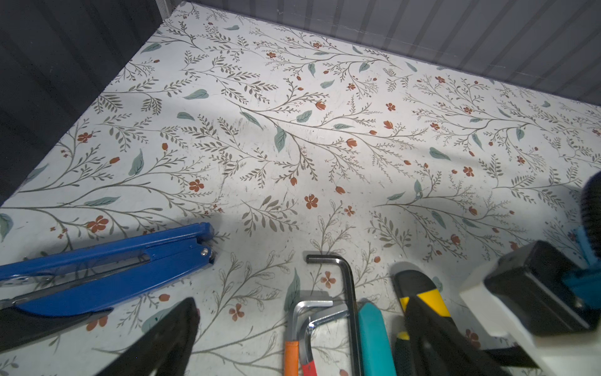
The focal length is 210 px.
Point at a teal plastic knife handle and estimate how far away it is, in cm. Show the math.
Position in the image: (378, 364)
Edges: (360, 341), (388, 338)
Size in the image = √((388 − 360)² + (341 − 338)²) = 28 px
Actual size ≈ 2.4 cm
Distance from the camera = focal length × actual size / size in the image = 210 × 2.4 / 28 = 18.0 cm
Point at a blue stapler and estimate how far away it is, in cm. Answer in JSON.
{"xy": [167, 253], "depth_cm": 17.4}
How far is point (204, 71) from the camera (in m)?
0.315
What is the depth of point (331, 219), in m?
0.238
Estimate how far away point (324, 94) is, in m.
0.331
